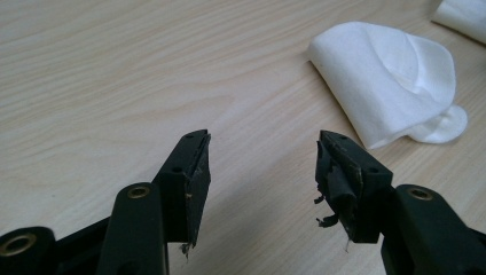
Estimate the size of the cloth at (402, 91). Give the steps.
Actual size ≈ 9.4 cm
Endpoints: (358, 22), (434, 142)
Apparent size = √((434 − 358)² + (142 − 22)²) = 142 px
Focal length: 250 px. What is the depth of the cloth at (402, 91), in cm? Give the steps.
Depth = focal length × actual size / apparent size = 250 × 9.4 / 142 = 16.5 cm
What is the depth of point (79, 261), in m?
0.060
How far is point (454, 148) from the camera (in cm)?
16.0
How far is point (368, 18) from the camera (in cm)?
22.4
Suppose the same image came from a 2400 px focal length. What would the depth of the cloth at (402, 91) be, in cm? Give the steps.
Depth = focal length × actual size / apparent size = 2400 × 9.4 / 142 = 158.9 cm
